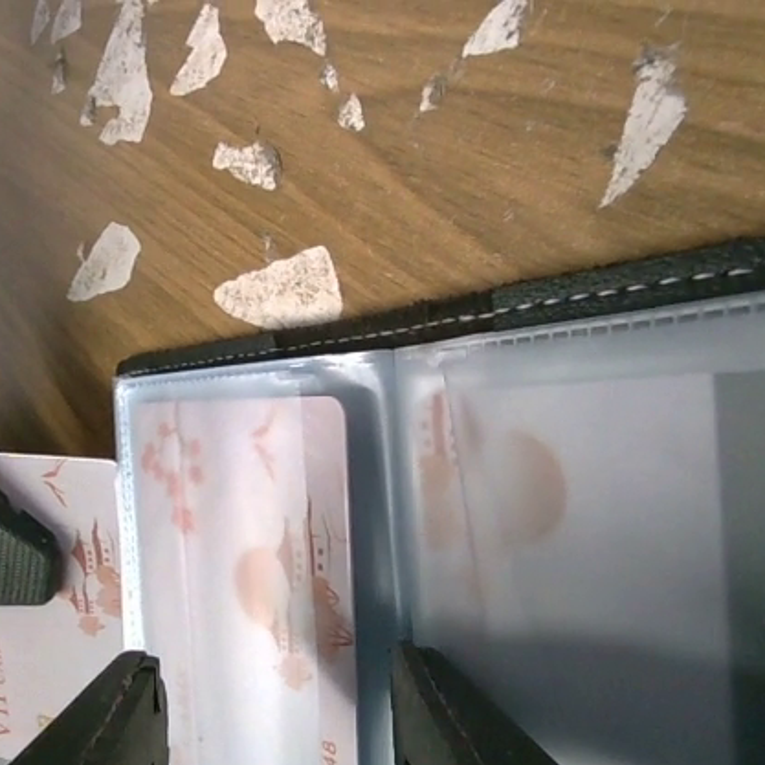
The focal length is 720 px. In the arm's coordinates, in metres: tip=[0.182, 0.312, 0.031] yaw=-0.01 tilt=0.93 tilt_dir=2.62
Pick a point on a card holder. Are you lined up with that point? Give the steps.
Card holder: at (606, 481)
Spot straight below the gripper: (336, 670)
Error right in the picture: about 0.035 m
Error up in the picture: about 0.029 m
Picture right, in the arm's axes = (cos(yaw), sin(yaw)) = (cos(-0.01), sin(-0.01)) = (1.000, -0.010)
Picture up, in the arm's axes = (-sin(yaw), cos(yaw)) = (0.010, 1.000)
Move = error right * picture right + error up * picture up = 0.035 * (1.000, -0.010) + 0.029 * (0.010, 1.000) = (0.035, 0.029) m
New position = tip + move = (0.182, 0.312) + (0.035, 0.029) = (0.217, 0.341) m
Distance to move = sqrt(0.035^2 + 0.029^2) = 0.045 m
Lined up (within 0.02 m)? 0.045 >= 0.02, so no
